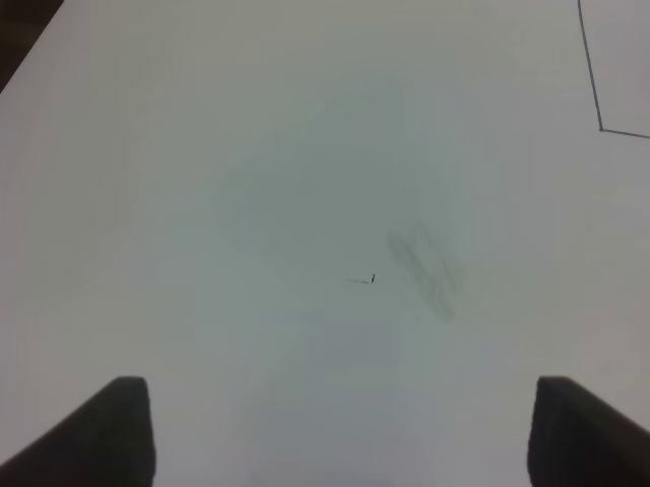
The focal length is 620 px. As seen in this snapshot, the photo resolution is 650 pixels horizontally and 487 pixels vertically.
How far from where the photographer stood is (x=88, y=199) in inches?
16.70

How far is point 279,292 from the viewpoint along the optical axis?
39.2 centimetres

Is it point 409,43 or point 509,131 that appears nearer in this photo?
point 509,131

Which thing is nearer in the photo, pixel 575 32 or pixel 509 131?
pixel 509 131

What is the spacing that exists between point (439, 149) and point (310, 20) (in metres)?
0.177

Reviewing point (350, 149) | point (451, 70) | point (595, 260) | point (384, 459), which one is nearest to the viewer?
point (384, 459)

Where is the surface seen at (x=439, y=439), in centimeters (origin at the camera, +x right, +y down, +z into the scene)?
(6.4, 11.1, 34.6)

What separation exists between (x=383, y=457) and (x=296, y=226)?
160 millimetres

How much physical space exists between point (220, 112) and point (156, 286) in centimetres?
15.8

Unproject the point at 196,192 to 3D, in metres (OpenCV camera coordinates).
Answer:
(-0.089, -0.034, 0.433)

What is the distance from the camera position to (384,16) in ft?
1.825

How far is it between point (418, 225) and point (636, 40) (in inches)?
11.86

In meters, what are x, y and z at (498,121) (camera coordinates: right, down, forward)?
(0.137, -0.094, 0.489)

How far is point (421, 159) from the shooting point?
462 mm

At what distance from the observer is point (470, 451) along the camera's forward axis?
0.344 meters

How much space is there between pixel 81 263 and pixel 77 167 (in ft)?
0.266

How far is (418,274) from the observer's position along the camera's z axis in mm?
406

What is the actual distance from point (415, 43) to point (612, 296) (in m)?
0.269

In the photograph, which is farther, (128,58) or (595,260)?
(128,58)

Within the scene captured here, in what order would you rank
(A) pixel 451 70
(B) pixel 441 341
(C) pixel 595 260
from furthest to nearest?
(A) pixel 451 70, (C) pixel 595 260, (B) pixel 441 341

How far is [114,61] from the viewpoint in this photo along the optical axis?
1.649 feet

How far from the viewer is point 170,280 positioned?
1.287 ft

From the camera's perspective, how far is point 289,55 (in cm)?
52.0
